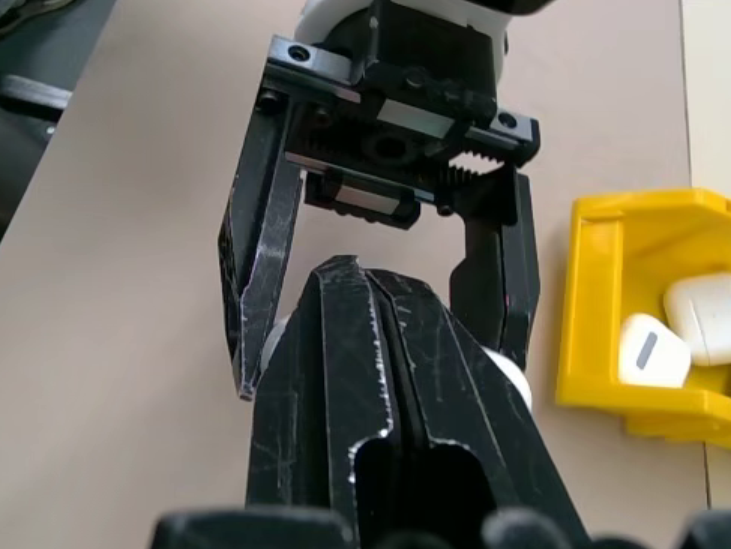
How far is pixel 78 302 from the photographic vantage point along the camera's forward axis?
0.267m

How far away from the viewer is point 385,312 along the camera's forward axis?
0.253 feet

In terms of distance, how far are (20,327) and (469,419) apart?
25.4 centimetres

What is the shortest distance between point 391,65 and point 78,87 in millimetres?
231

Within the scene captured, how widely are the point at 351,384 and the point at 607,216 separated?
11.63 inches

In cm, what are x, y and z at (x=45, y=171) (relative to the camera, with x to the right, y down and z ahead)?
(-15.8, -5.1, 27.9)

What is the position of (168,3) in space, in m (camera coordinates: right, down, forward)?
(-0.115, -0.159, 0.331)

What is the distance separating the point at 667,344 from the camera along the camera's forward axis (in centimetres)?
33.2

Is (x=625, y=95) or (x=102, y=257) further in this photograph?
(x=625, y=95)

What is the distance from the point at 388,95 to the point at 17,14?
1.090 m

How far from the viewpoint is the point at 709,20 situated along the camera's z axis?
489 millimetres

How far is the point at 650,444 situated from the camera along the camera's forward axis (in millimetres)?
340

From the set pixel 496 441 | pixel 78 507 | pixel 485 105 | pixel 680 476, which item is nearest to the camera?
pixel 496 441

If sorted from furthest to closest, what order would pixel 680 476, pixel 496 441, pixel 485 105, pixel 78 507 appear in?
pixel 680 476, pixel 78 507, pixel 485 105, pixel 496 441

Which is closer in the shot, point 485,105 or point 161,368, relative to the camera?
point 485,105

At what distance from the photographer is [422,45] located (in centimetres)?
14.1

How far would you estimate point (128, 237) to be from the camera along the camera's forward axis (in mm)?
284

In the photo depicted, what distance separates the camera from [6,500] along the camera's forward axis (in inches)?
9.30

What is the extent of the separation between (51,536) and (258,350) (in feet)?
0.586

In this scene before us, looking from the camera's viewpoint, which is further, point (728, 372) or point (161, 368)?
point (728, 372)

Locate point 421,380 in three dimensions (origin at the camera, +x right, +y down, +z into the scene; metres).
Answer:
(0.006, 0.012, 0.067)

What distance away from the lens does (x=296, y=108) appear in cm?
14.7
